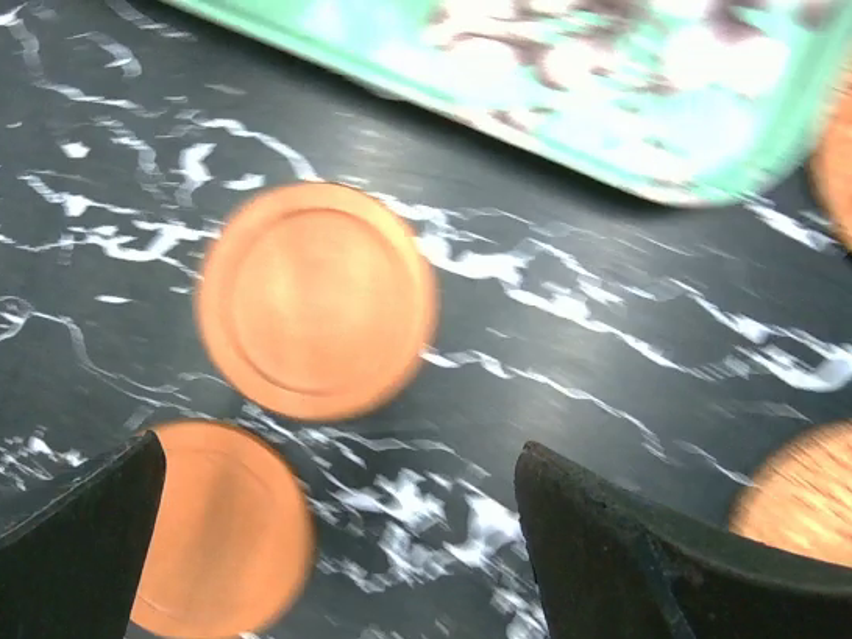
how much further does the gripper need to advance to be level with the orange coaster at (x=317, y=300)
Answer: 8.9 cm.
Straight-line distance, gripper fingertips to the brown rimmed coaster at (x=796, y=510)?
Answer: 19.8 cm.
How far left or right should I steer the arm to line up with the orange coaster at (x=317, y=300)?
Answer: Left by 0.8 cm.
